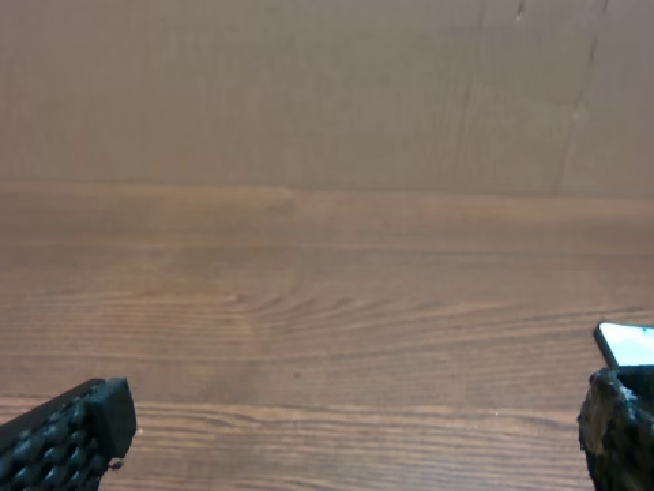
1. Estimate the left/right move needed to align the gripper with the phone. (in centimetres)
right 23.4
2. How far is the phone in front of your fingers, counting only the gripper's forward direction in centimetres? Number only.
20.6
